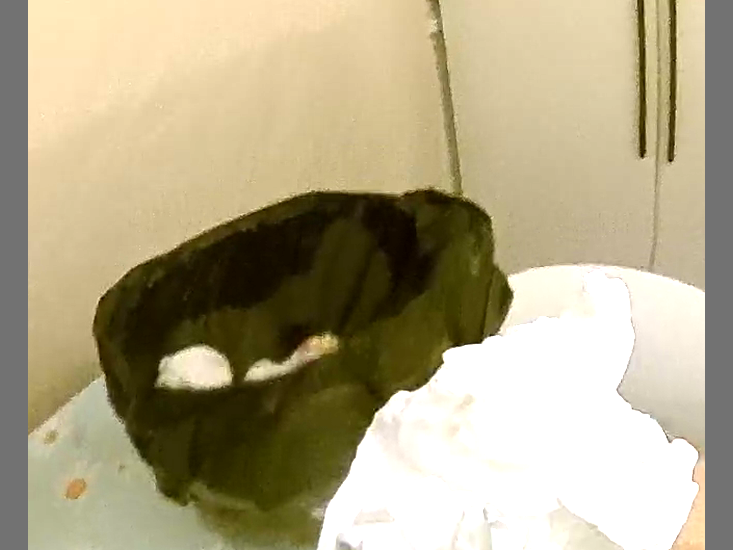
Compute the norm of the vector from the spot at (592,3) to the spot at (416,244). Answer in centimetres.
99.5 cm
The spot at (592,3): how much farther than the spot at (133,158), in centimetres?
42.7 cm
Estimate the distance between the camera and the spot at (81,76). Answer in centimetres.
65.9 cm
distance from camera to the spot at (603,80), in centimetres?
122.5 cm
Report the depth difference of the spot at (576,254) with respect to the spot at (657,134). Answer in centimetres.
27.0 cm
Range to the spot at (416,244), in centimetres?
43.0 cm
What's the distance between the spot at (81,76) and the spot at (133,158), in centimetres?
12.4 cm
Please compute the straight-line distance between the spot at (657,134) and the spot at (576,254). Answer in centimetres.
37.9 cm
